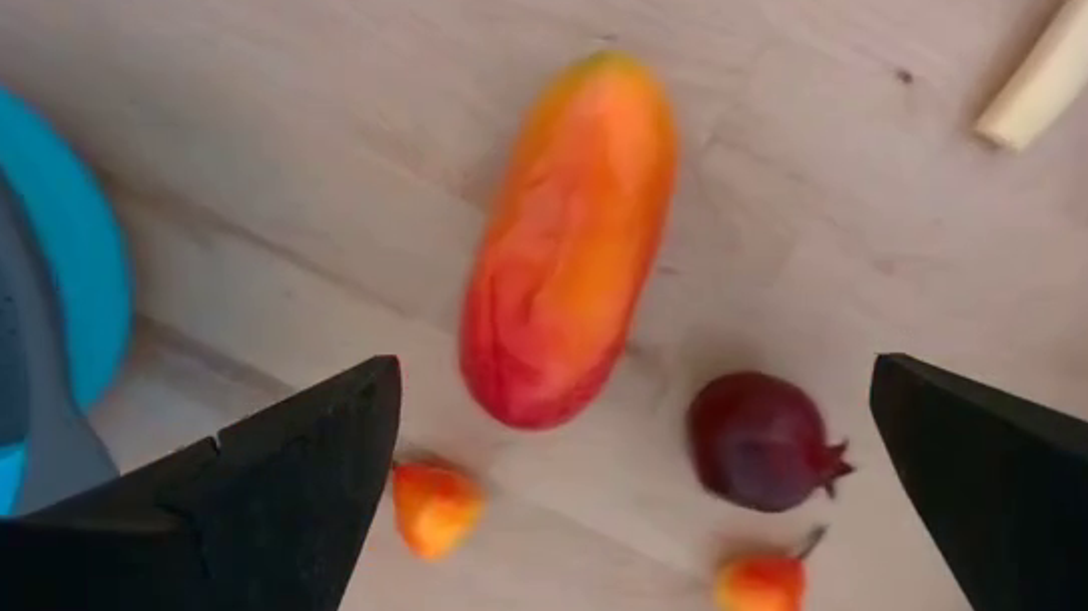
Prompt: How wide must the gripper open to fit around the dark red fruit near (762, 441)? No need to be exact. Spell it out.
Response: Forty-four millimetres.

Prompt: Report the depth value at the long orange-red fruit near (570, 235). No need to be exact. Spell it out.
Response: One hundred seventy-five millimetres.

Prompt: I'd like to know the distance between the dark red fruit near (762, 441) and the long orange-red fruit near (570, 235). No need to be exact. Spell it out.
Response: Ninety-four millimetres.

